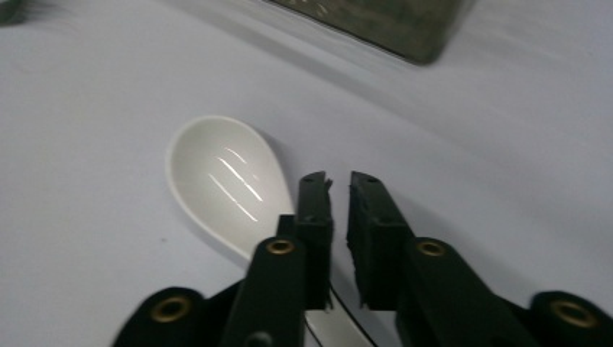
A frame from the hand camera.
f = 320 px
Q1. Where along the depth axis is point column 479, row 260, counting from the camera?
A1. 118 mm

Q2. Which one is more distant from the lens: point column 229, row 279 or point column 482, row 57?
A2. Point column 482, row 57

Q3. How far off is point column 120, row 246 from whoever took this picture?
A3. 134 mm

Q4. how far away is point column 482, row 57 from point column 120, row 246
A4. 191 mm

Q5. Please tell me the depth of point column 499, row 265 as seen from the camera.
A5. 117 mm

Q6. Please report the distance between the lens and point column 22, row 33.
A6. 190 mm

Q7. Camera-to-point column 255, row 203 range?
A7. 121 mm

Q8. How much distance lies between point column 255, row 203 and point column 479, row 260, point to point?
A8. 88 mm

